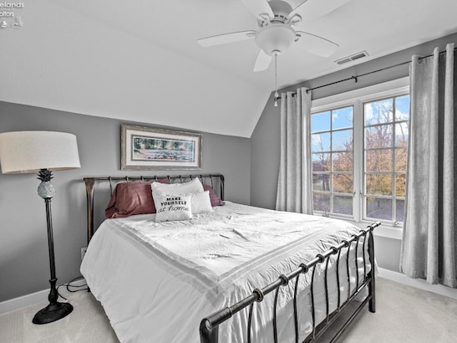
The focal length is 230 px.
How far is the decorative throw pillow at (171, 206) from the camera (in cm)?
233.6
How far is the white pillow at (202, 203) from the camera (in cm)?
263.3
